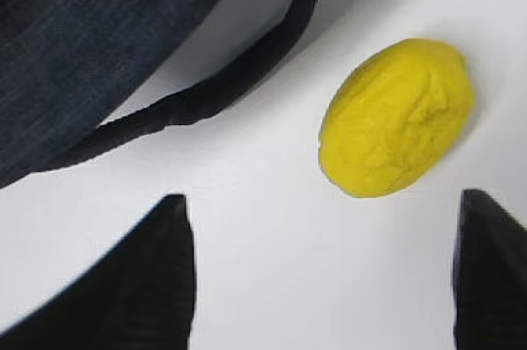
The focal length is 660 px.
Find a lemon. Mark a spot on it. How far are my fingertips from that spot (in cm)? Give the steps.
Where the fingertips would meet: pixel (318, 237), depth ≈ 12.1 cm
Lemon: pixel (398, 119), depth ≈ 23.3 cm
Ahead = object depth - fingertip depth = 23.3 - 12.1 = 11.2 cm
Right of the fingertips ≈ 2.7 cm
Down from the fingertips ≈ -1.8 cm
Total distance = √(ahead² + right² + down²) = √(11.2² + 2.7² + (-1.8)²) = 11.7 cm
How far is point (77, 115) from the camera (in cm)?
17.1
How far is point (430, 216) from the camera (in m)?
0.281
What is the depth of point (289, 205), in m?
0.295
